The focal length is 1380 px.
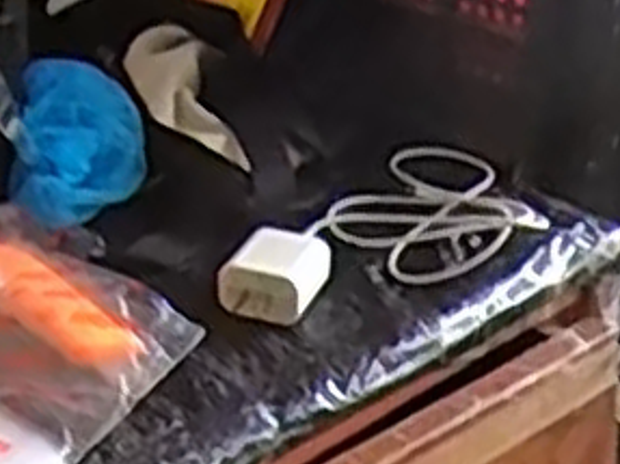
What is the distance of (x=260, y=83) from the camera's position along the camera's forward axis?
85.1 centimetres

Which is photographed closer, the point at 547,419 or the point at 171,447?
the point at 171,447

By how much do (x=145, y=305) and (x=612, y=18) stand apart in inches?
14.12

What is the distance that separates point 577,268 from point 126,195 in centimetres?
24.3

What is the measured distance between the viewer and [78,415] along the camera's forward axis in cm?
58.7

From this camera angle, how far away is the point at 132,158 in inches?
29.66

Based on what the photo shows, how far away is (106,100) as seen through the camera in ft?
2.467

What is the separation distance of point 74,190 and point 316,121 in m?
0.180

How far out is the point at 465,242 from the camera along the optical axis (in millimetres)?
732

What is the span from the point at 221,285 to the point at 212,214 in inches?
2.80

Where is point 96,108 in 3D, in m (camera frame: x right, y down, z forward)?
(-0.116, -0.067, 0.748)

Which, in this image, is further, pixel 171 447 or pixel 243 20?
pixel 243 20

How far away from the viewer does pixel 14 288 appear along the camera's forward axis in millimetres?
647

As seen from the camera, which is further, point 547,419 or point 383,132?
point 383,132

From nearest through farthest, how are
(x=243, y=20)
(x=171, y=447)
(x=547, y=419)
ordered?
(x=171, y=447), (x=547, y=419), (x=243, y=20)

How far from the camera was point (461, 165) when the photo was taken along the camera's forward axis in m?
0.819

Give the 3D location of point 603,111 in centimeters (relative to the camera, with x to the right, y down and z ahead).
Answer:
(17.6, -7.2, 86.3)

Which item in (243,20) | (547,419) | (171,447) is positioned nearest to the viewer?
(171,447)

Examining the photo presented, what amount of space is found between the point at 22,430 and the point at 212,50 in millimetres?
333

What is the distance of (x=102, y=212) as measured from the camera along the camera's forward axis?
74.0 centimetres

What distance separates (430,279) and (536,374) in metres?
0.071

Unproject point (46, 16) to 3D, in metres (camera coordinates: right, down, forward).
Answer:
(-0.173, -0.142, 0.904)

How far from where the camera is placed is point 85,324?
61.9cm
